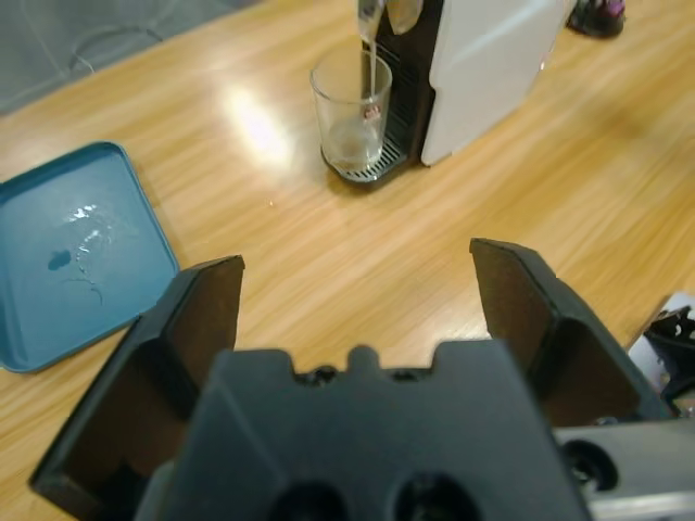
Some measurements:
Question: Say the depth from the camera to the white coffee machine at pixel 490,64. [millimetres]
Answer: Estimated at 299 millimetres.

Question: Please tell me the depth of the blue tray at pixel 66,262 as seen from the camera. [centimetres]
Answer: Estimated at 32.2 centimetres.

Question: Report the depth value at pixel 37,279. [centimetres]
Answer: It's 31.4 centimetres away.

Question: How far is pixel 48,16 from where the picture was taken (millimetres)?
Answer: Close to 1772 millimetres.

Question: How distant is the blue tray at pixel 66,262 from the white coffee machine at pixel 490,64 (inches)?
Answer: They're about 18.0 inches apart.

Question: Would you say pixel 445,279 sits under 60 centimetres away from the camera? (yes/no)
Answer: Yes

